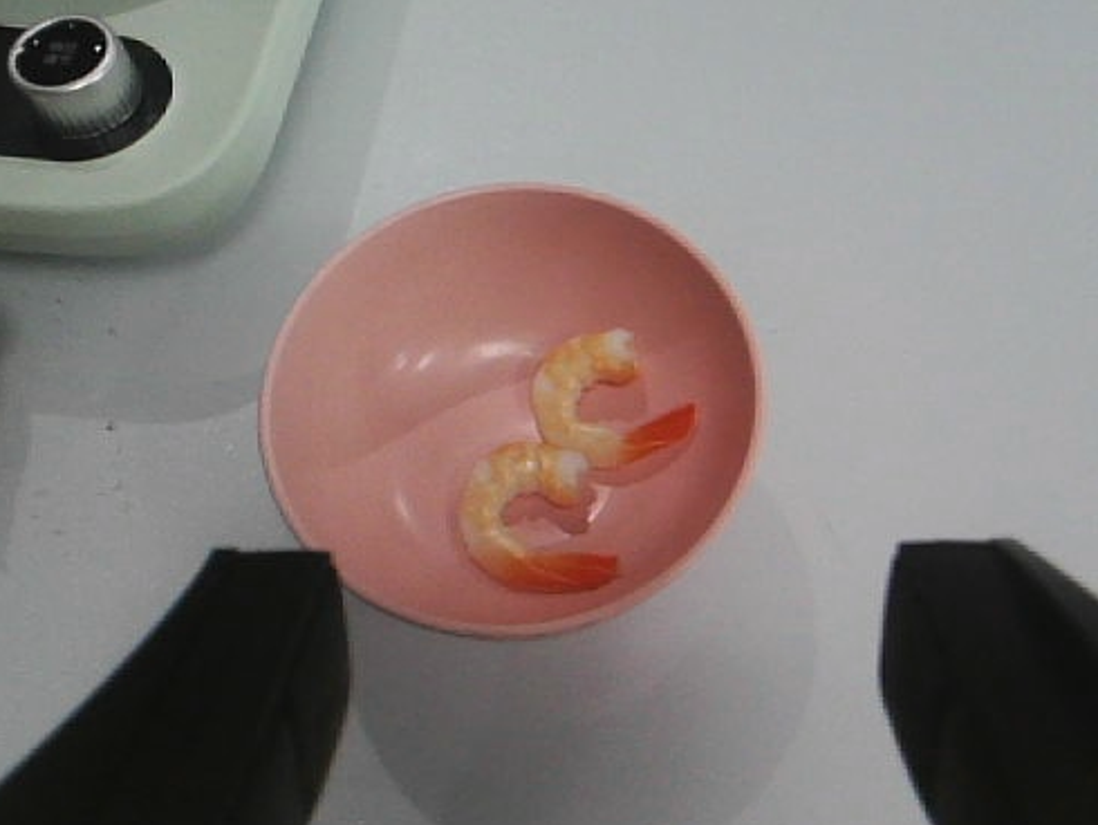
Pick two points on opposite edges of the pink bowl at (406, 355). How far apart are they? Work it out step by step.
True size ≈ 13.3 cm
Edges: (261, 411), (758, 411)
Size in pixels = 758 − 261 = 497 px
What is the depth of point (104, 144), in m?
0.337
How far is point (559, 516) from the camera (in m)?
0.329
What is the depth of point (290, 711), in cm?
8.8
